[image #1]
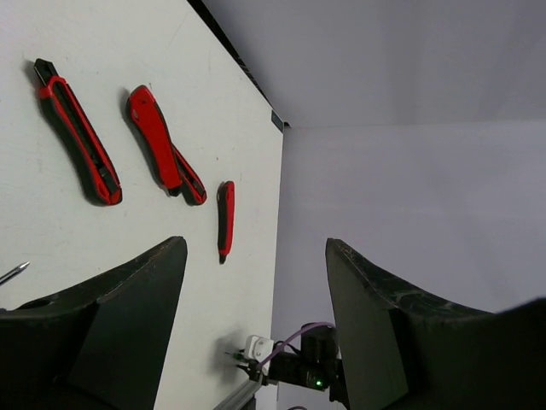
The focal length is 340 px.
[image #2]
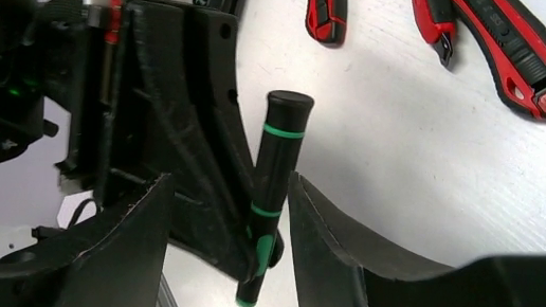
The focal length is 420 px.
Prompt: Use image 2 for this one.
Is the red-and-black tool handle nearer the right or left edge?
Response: right

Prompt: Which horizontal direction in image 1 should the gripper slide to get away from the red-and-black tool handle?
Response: right

